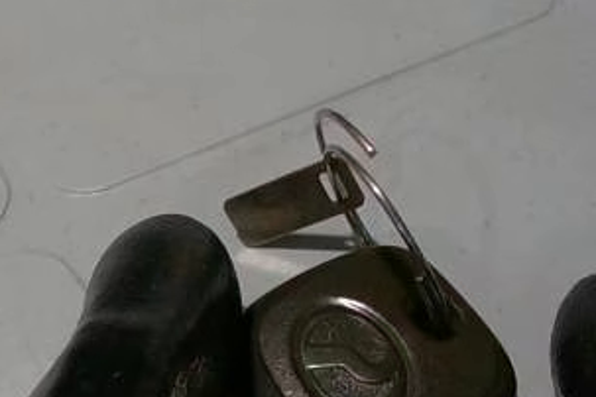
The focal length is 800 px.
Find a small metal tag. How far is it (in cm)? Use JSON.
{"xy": [294, 201], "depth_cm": 12.3}
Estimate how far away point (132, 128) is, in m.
0.139
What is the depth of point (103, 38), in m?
0.154
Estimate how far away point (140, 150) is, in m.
0.136
